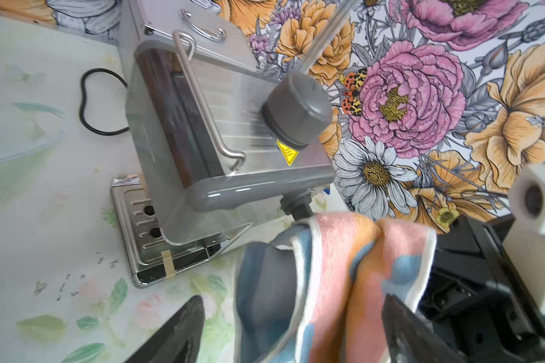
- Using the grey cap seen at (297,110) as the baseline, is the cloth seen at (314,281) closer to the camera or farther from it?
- Closer.
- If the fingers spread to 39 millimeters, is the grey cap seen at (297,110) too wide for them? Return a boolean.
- True
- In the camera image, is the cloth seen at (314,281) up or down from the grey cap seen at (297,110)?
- Down.
